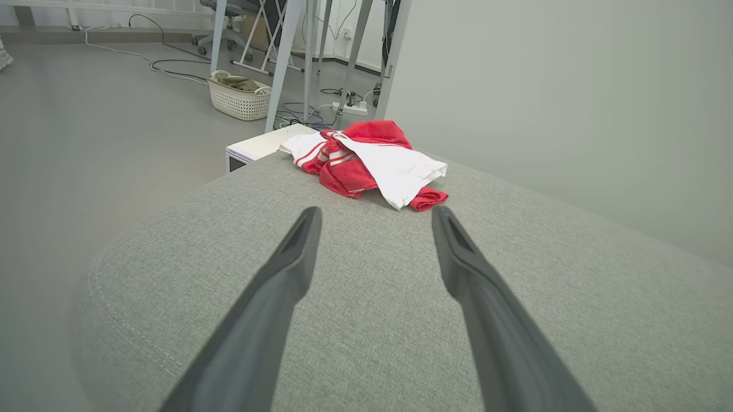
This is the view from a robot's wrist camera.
Q: Which one's nearer, pixel column 366, row 48 or the woven basket seen at column 239, row 97?
A: The woven basket seen at column 239, row 97.
Q: I want the one farther from the camera, pixel column 171, row 188 or pixel column 192, row 160.
A: Pixel column 192, row 160.
Q: Estimate the distance between the camera and pixel column 625, row 396. (in centimetres)
A: 20.6 cm.
Q: Looking at this photo, is pixel column 81, row 162 farther from the camera than pixel column 80, row 118? Reply YES or NO.
A: NO.
Q: What's the distance to pixel column 298, row 117 from the camera position in centimetres?
A: 158.0 cm.
